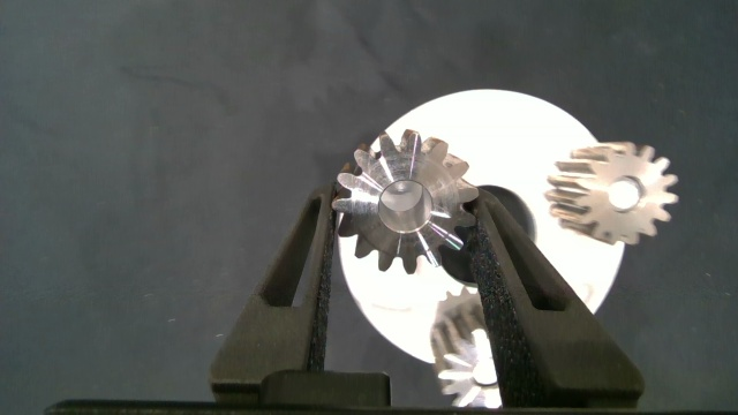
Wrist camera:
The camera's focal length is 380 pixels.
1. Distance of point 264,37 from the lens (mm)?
172
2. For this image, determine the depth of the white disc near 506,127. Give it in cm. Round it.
17
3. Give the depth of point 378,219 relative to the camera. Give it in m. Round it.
0.11
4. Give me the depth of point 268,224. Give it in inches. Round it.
7
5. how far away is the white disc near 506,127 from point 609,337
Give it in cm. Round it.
12
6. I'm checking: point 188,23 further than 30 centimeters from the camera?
no
